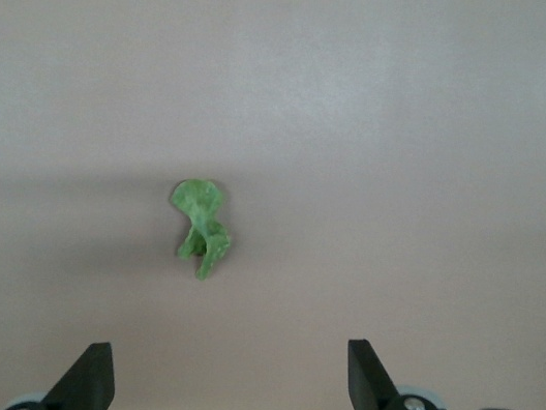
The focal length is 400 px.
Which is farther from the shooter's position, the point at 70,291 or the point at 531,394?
the point at 531,394

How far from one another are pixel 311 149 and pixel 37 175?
36.0cm

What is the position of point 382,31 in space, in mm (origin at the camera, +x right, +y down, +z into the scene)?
(138, -220, 507)

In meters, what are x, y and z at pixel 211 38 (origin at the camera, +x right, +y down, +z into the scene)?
(-0.077, -0.208, 0.494)

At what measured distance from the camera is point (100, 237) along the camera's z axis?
537mm

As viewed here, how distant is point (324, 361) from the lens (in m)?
0.592

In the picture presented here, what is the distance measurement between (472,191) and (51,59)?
578 mm

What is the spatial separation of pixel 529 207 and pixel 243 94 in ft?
1.411

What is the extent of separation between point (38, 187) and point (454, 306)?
0.602 meters

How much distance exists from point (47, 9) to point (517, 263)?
0.717 metres

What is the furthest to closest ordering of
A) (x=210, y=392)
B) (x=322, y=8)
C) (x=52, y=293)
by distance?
(x=210, y=392) > (x=52, y=293) > (x=322, y=8)

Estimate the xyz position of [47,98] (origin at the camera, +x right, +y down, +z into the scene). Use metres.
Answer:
(-0.284, -0.133, 0.488)

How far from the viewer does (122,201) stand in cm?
52.8

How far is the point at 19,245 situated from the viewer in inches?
20.67

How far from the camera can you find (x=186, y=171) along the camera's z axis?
522mm

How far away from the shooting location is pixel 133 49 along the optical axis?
1.600 feet

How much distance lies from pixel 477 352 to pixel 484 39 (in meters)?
0.441

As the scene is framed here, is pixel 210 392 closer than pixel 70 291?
No

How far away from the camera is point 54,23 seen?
0.473 meters

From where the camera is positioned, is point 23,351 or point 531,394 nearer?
point 23,351

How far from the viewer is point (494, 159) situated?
0.553 m

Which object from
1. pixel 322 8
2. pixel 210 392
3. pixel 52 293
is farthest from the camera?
pixel 210 392

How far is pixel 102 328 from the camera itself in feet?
1.826
